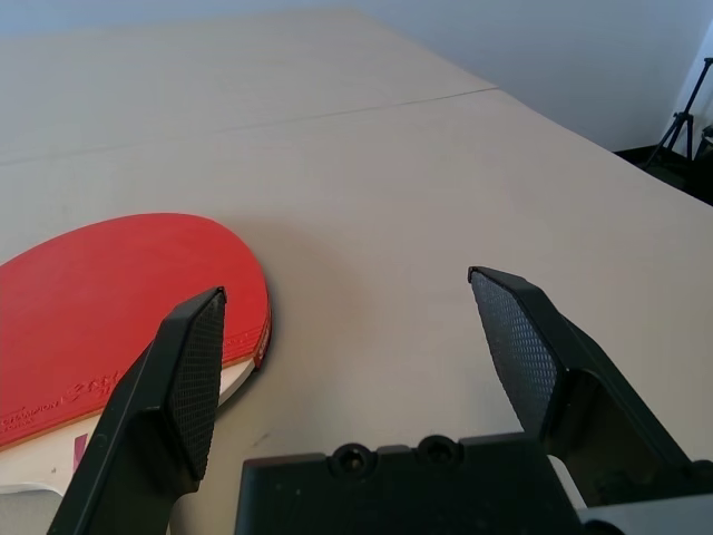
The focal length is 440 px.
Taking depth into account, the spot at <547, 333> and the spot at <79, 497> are 9.0cm apart.
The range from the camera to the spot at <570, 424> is 8.8cm.
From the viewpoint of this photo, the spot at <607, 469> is 7.9cm away.
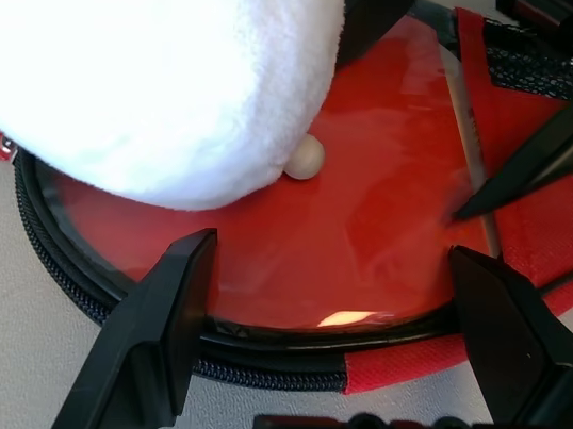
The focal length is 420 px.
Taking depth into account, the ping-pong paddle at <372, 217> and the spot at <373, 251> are 1.3cm apart.
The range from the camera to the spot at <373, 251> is 13.7cm.
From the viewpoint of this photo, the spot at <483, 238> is 14.1cm away.
